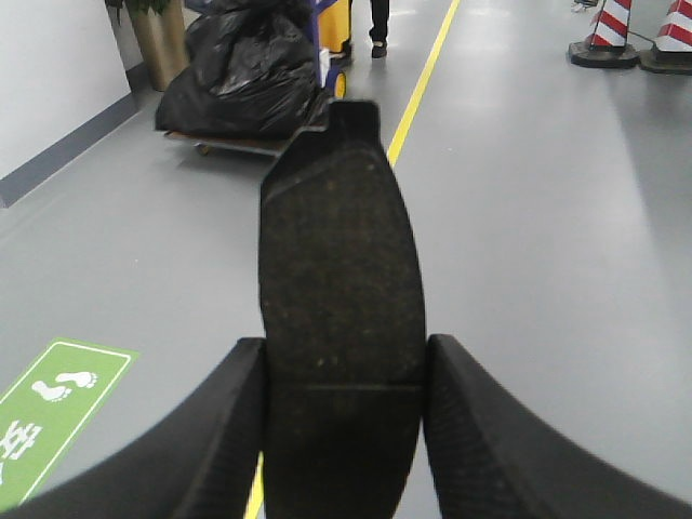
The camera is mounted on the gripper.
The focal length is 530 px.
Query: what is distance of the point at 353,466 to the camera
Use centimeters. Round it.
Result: About 12 centimeters
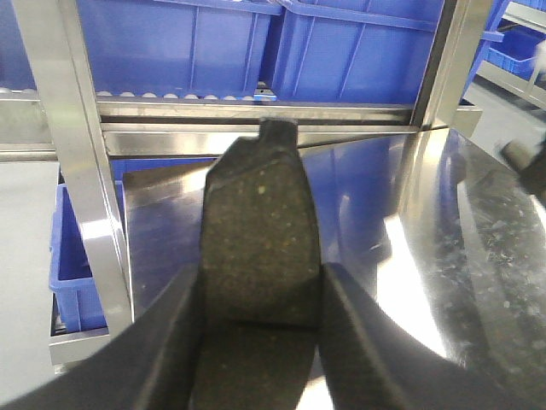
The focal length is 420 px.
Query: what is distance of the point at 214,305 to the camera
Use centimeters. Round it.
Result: About 11 centimeters
